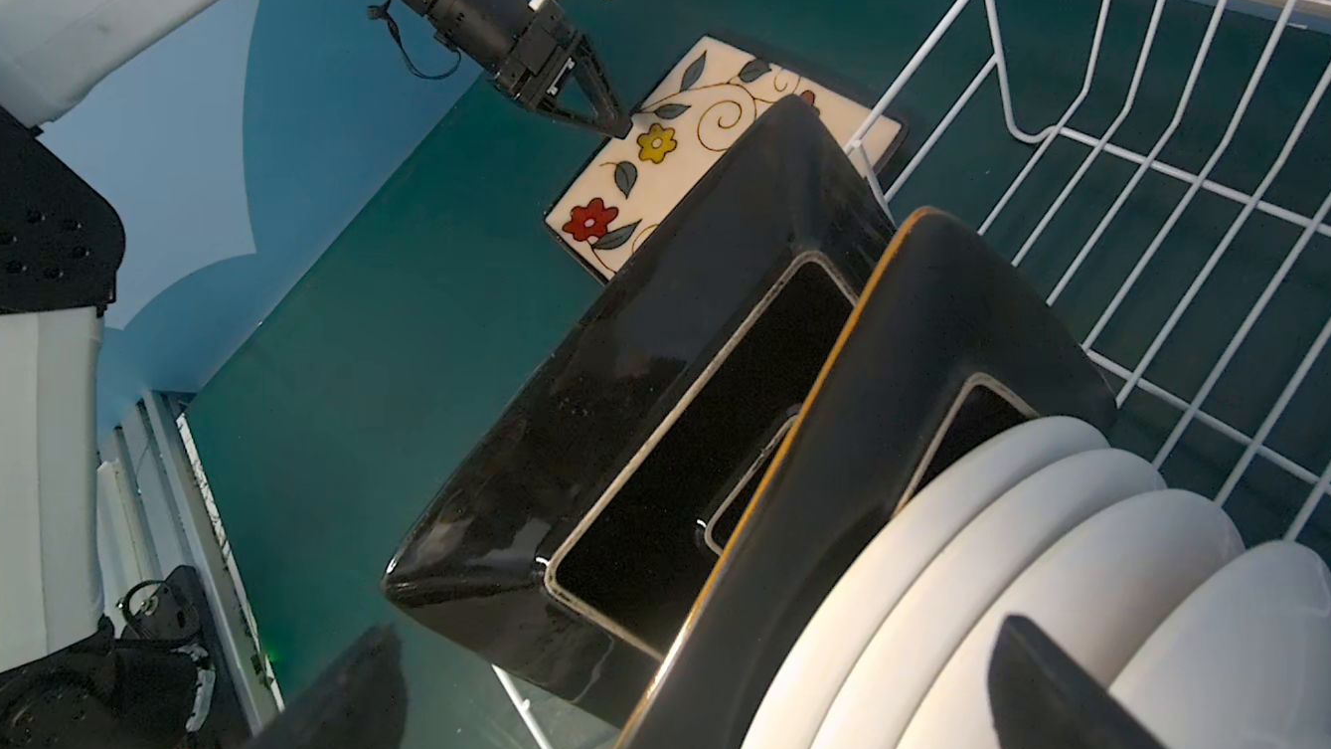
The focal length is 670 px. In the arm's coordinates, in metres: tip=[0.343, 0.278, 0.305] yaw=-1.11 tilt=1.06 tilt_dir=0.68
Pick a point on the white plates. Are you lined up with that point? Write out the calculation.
White plates: pixel (911, 657)
Going straight down, the gripper lands at: (823, 697)
Offset right in the picture: about 0.024 m
Offset up in the picture: about 0.008 m
Picture right, in the arm's axes = (cos(yaw), sin(yaw)) = (cos(-1.11), sin(-1.11)) = (0.445, -0.896)
Picture up, in the arm's axes = (-sin(yaw), cos(yaw)) = (0.896, 0.445)
Move = offset right * picture right + offset up * picture up = 0.024 * (0.445, -0.896) + 0.008 * (0.896, 0.445) = (0.018, -0.018) m
Target = tip + move = (0.343, 0.278) + (0.018, -0.018) = (0.361, 0.260) m
Distance to move = sqrt(0.018^2 + (-0.018)^2) = 0.025 m
Lined up (within 0.02 m)? 0.025 >= 0.02, so no
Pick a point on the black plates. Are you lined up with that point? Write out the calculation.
Black plates: pixel (652, 366)
Going straight down, the gripper lands at: (823, 697)
Offset right in the picture: about -0.045 m
Offset up in the picture: about 0.089 m
Picture right, in the arm's axes = (cos(yaw), sin(yaw)) = (cos(-1.11), sin(-1.11)) = (0.445, -0.896)
Picture up, in the arm's axes = (-sin(yaw), cos(yaw)) = (0.896, 0.445)
Move = offset right * picture right + offset up * picture up = -0.045 * (0.445, -0.896) + 0.089 * (0.896, 0.445) = (0.060, 0.080) m
Target = tip + move = (0.343, 0.278) + (0.060, 0.080) = (0.403, 0.358) m
Distance to move = sqrt(0.060^2 + 0.080^2) = 0.100 m
Lined up (within 0.02 m)? 0.100 >= 0.02, so no
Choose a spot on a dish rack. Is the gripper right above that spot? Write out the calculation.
Dish rack: pixel (1250, 170)
Going straight down, the gripper lands at: (823, 697)
Offset right in the picture: about 0.222 m
Offset up in the picture: about 0.231 m
Picture right, in the arm's axes = (cos(yaw), sin(yaw)) = (cos(-1.11), sin(-1.11)) = (0.445, -0.896)
Picture up, in the arm's axes = (-sin(yaw), cos(yaw)) = (0.896, 0.445)
Move = offset right * picture right + offset up * picture up = 0.222 * (0.445, -0.896) + 0.231 * (0.896, 0.445) = (0.306, -0.096) m
Target = tip + move = (0.343, 0.278) + (0.306, -0.096) = (0.649, 0.182) m
Distance to move = sqrt(0.306^2 + (-0.096)^2) = 0.321 m
Lined up (within 0.02 m)? 0.321 >= 0.02, so no
